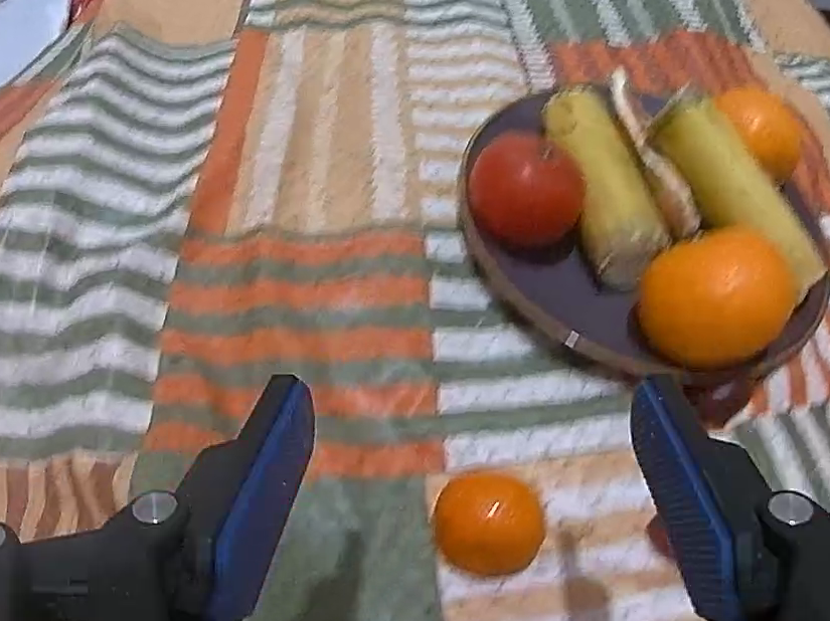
true width of the tomato at (526, 190) ... 2 inches
the dark plate at (554, 289) distance from viewpoint ... 10 inches
the orange at (716, 298) distance from lens ... 8 inches
